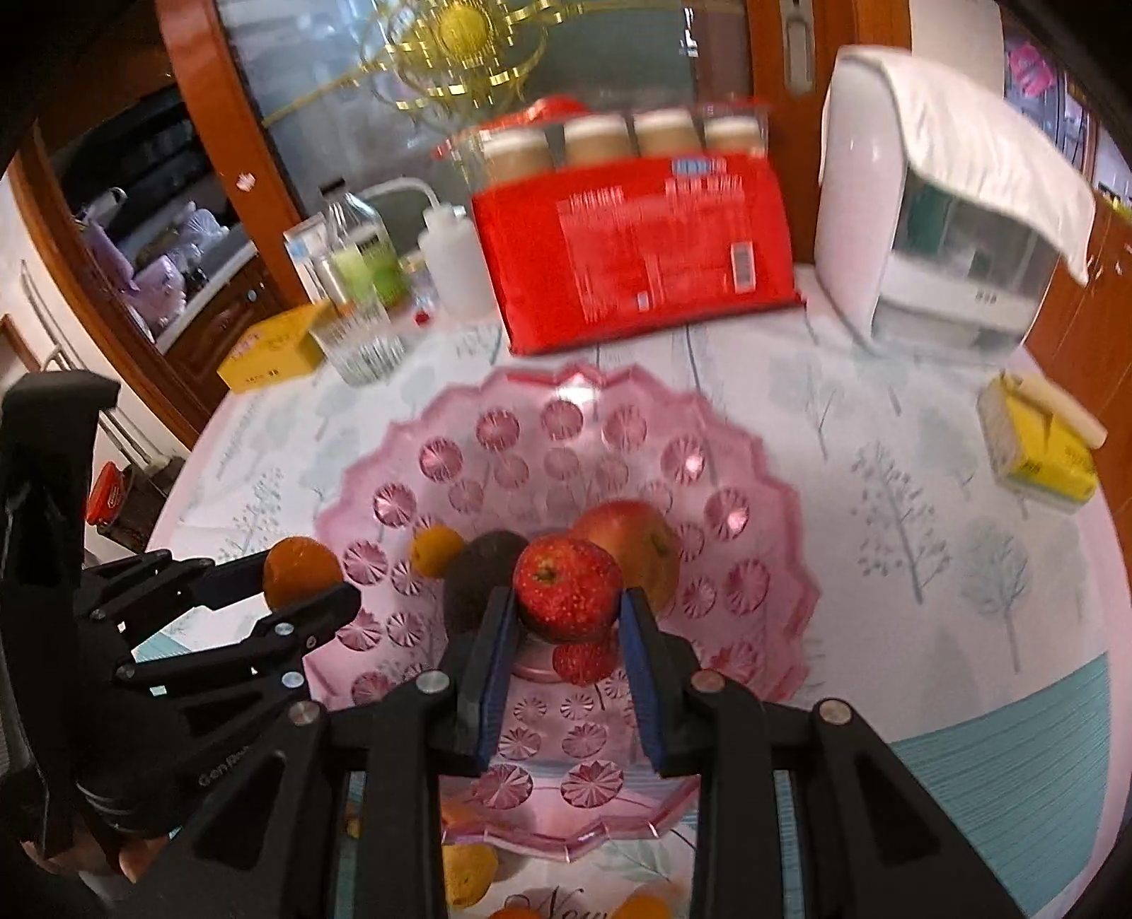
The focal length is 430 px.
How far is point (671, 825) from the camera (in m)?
0.125
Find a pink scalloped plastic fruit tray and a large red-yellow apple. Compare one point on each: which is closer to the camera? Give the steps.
Pink scalloped plastic fruit tray: at (453, 453), depth ≈ 28.2 cm
Large red-yellow apple: at (637, 538), depth ≈ 20.4 cm
Depths: 20.4 < 28.2
Closer to the camera: large red-yellow apple
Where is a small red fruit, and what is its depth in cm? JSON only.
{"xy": [584, 658], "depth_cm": 20.4}
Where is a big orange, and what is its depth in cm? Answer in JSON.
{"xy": [301, 570], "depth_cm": 15.4}
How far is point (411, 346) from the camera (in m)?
0.437
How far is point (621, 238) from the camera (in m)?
0.305
